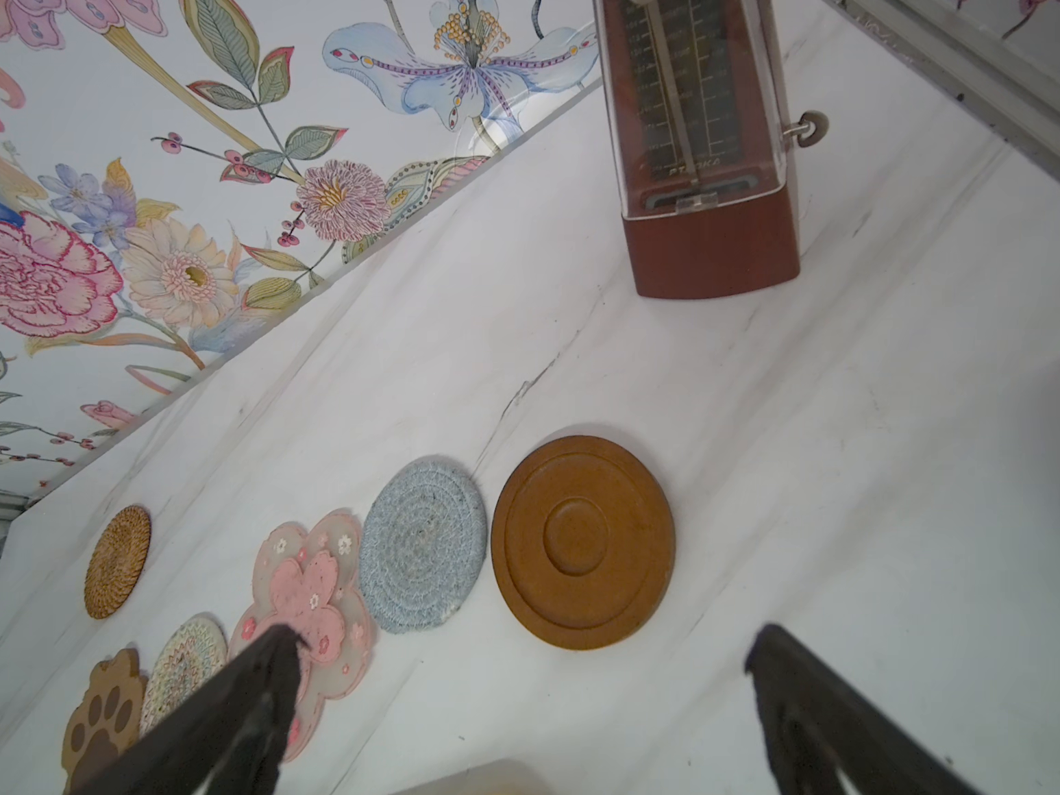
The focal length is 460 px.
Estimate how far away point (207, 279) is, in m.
0.50
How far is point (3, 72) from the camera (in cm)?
33.3
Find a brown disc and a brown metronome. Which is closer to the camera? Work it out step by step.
Brown disc: at (584, 521), depth ≈ 26.4 cm
Brown metronome: at (694, 78), depth ≈ 19.2 cm
Depths: 19.2 < 26.4
Closer to the camera: brown metronome
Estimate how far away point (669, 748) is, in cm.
21.5
